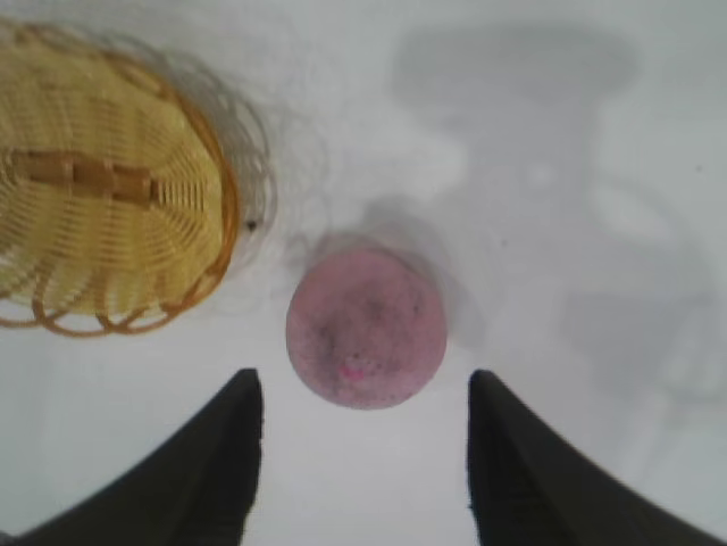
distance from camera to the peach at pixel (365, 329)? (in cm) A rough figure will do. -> I'd estimate 20cm.
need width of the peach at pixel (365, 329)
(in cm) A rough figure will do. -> 6cm or so.
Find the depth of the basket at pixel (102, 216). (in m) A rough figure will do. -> The camera is 0.25m from the basket at pixel (102, 216).
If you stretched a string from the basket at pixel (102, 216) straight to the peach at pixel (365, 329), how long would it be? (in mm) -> My estimate is 129mm.
